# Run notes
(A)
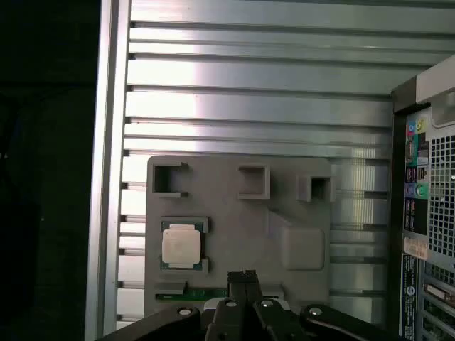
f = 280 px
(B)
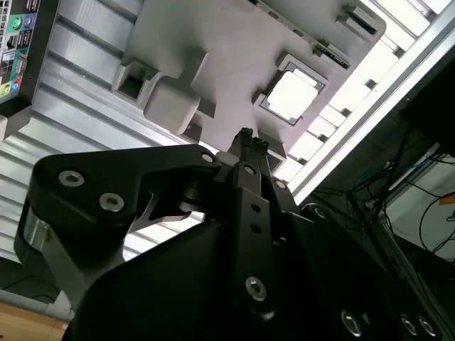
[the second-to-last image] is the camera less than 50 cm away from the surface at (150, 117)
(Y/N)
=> Y
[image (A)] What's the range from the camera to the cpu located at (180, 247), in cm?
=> 31.8 cm
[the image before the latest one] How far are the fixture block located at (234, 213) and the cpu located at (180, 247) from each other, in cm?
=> 7.3 cm
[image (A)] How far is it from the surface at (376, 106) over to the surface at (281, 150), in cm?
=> 12.9 cm
